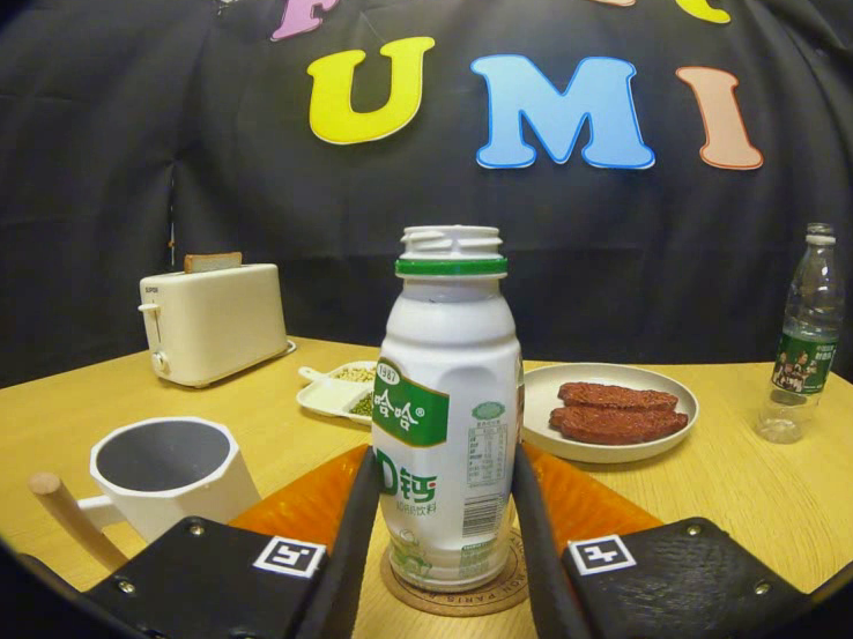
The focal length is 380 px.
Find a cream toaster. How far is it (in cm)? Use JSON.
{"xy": [213, 306], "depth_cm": 48.8}
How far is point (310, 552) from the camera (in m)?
0.065
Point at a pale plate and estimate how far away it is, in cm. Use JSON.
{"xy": [593, 372], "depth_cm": 40.3}
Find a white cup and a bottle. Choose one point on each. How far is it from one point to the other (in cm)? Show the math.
White cup: pixel (171, 474), depth ≈ 13.7 cm
Bottle: pixel (449, 372), depth ≈ 10.8 cm
Offset in the image plane ≈ 16.7 cm
Depth offset = 13.7 - 10.8 = 2.9 cm
Total distance = √(offset in the image plane² + depth offset²) = √(16.7² + 2.9²) = 16.9 cm
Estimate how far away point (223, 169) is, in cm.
87.5
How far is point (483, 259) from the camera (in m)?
0.113
